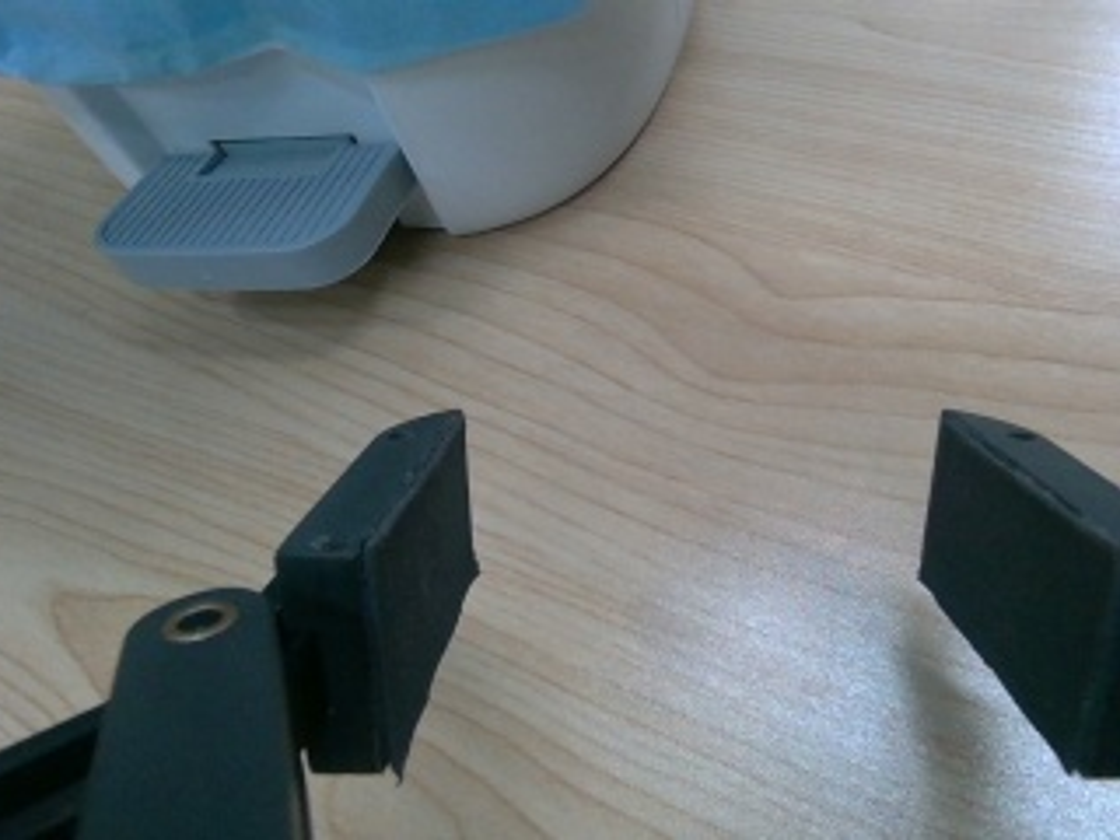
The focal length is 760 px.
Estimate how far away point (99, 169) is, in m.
0.25
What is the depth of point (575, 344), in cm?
16.7
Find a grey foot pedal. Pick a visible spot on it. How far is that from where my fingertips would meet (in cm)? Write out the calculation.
Where the fingertips would meet: pixel (692, 463), depth ≈ 11.2 cm
Grey foot pedal: pixel (264, 215), depth ≈ 16.2 cm
Forward = object depth - fingertip depth = 16.2 - 11.2 = 5.0 cm
Right of the fingertips ≈ -8.7 cm
Down from the fingertips ≈ -5.0 cm
Total distance = √(forward² + right² + down²) = √(5.0² + (-8.7)² + (-5.0)²) = 11.2 cm
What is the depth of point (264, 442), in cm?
16.7
